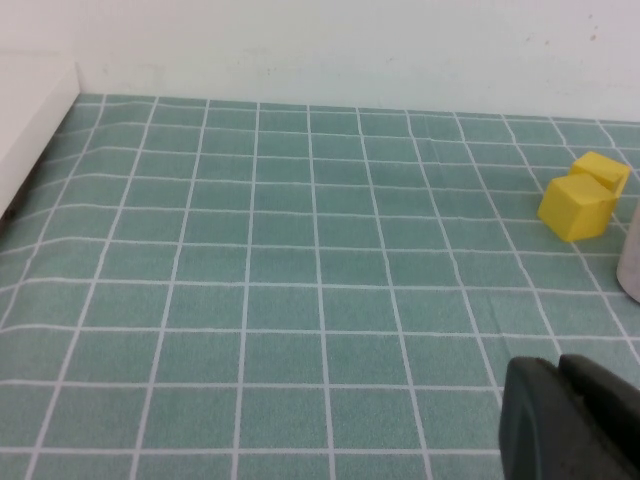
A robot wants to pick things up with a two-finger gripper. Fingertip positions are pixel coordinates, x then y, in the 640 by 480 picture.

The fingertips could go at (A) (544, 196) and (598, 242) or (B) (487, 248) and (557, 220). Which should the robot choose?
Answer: A

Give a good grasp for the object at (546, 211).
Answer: [[532, 200], [610, 238]]

